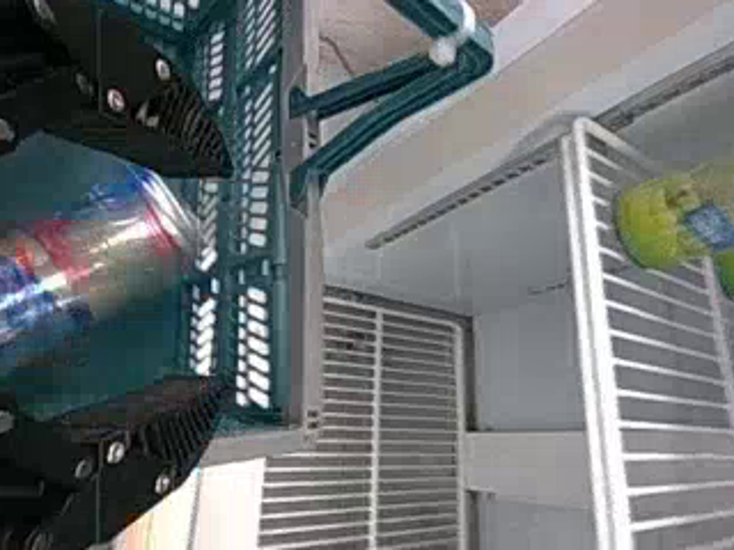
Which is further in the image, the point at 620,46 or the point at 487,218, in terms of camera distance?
the point at 487,218

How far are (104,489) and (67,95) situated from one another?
0.093 meters

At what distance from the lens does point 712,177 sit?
25.6 centimetres

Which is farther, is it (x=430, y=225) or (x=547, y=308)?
(x=547, y=308)

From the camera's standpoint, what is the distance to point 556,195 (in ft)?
1.420

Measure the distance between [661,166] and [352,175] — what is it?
286 mm

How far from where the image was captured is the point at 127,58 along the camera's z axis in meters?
0.130

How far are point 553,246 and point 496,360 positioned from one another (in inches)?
11.85

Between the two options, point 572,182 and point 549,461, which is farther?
point 549,461

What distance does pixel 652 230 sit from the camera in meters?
0.280

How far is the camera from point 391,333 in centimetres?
76.6

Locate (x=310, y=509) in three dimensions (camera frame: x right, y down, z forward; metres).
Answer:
(-0.069, 0.294, 0.628)

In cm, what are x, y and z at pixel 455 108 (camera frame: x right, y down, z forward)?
(7.0, -13.1, 38.7)

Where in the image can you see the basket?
(303, 285)

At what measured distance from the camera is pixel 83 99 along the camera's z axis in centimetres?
12.0

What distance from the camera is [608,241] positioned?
1.015ft

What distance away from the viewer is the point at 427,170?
1.381 feet

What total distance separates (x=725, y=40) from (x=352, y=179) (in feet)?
1.110
